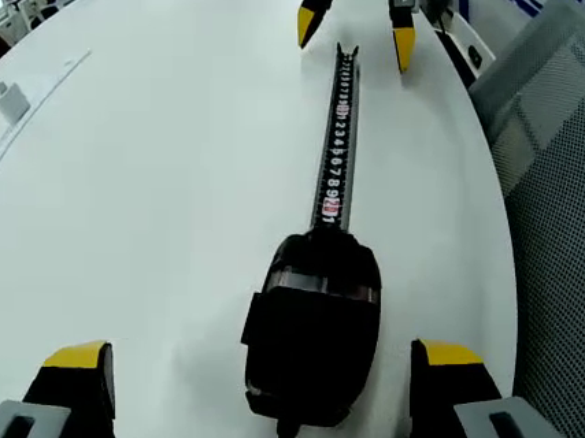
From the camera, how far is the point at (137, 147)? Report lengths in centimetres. 23.2 cm
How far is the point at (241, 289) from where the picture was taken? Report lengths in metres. 0.175 m
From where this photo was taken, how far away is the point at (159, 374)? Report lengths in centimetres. 14.5 cm
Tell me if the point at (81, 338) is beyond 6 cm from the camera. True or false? True
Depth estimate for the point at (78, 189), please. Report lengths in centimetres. 21.0 cm
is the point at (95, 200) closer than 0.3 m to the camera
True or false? True
